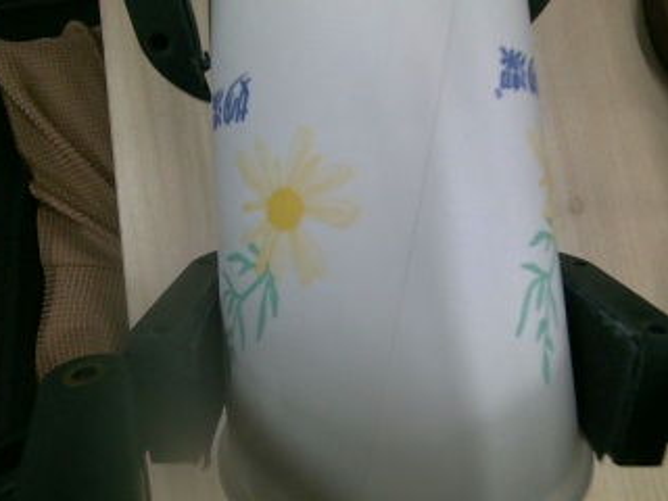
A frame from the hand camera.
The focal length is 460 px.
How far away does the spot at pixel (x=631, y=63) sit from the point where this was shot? 5.9in.
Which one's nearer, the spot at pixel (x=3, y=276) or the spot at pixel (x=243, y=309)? The spot at pixel (x=243, y=309).
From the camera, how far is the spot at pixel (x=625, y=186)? 5.7in.
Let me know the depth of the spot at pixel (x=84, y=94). 10.0in.
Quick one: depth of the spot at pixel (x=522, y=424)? 2.1in.
